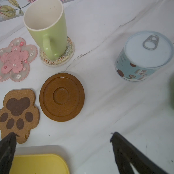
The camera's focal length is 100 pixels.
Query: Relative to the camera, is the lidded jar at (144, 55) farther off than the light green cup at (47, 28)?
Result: yes
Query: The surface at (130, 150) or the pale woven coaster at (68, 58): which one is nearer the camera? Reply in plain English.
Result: Between the surface at (130, 150) and the pale woven coaster at (68, 58), the one that comes first in depth is the surface at (130, 150).
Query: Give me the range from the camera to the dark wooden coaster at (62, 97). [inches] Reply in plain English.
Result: The dark wooden coaster at (62, 97) lies at roughly 8.9 inches from the camera.
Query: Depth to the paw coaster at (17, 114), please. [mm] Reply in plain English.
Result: In this image, the depth of the paw coaster at (17, 114) is roughly 209 millimetres.
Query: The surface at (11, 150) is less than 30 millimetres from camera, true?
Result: no
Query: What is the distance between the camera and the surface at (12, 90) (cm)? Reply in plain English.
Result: The surface at (12, 90) lies at roughly 23.0 centimetres from the camera.
